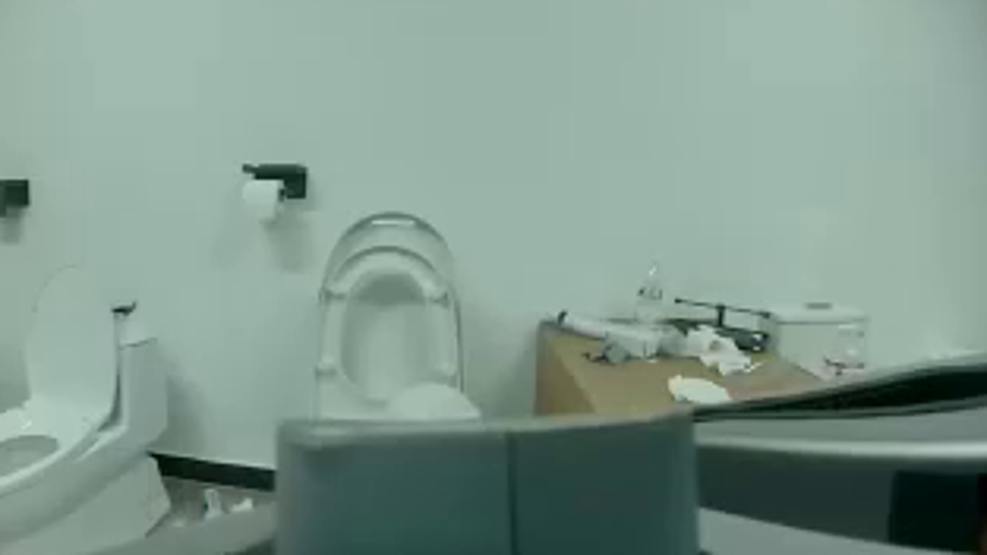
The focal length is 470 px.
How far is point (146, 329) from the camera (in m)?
1.314
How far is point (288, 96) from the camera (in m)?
1.387
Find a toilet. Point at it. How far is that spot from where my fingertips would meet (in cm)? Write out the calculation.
Where the fingertips would meet: pixel (486, 476), depth ~ 11.0 cm
Toilet: pixel (386, 348), depth ~ 120.3 cm
Ahead = object depth - fingertip depth = 120.3 - 11.0 = 109.3 cm
Right of the fingertips ~ -18.1 cm
Down from the fingertips ~ 18.1 cm
Straight-line distance = sqrt(ahead**2 + right**2 + down**2) = sqrt(109.3**2 + (-18.1)**2 + 18.1**2) = 112.3 cm
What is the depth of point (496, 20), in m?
1.338
